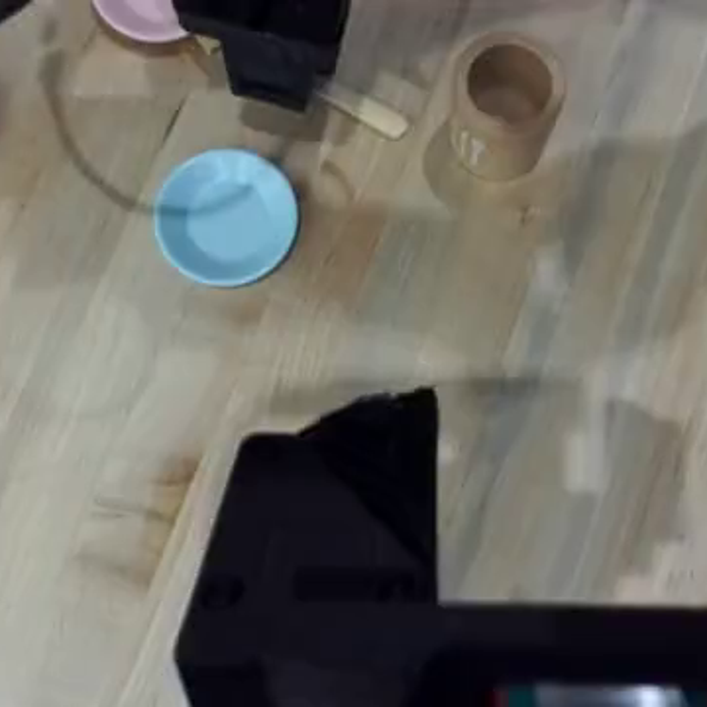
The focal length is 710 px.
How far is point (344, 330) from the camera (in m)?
0.404
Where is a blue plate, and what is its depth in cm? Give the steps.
Position in the image: (224, 209)
Endpoints: (156, 217), (297, 217)
Size in pixels = 297 − 156 = 141 px
Actual size ≈ 7.8 cm
Distance = focal length × actual size / size in pixels = 710 × 7.8 / 141 = 39.3 cm
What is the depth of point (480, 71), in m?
0.379
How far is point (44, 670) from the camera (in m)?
0.374
